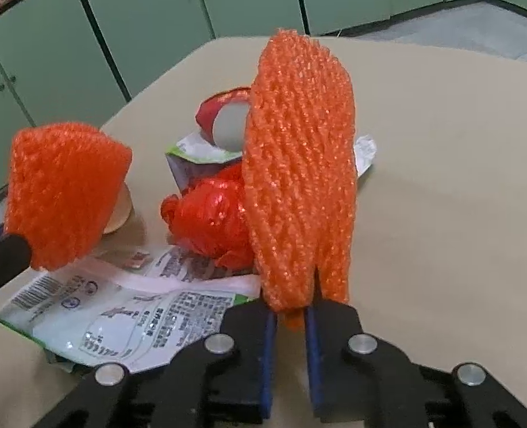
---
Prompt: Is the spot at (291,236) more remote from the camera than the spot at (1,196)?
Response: No

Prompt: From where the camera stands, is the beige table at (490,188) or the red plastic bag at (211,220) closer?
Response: red plastic bag

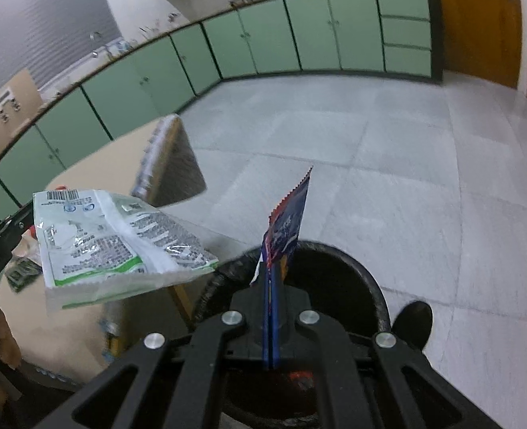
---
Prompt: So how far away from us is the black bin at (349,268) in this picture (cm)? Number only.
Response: 39.6

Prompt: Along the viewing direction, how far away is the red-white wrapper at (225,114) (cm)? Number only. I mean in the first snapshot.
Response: 25.6

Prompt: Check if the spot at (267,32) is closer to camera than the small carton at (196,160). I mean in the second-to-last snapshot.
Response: No

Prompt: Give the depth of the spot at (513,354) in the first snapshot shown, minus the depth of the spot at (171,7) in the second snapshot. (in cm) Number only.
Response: -178.7

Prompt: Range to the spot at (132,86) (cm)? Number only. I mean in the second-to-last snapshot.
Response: 137.2

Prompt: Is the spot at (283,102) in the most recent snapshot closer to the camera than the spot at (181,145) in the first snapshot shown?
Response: No

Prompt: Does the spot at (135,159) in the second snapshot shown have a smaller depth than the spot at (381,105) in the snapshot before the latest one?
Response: No

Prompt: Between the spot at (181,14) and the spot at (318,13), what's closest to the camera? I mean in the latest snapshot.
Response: spot at (318,13)

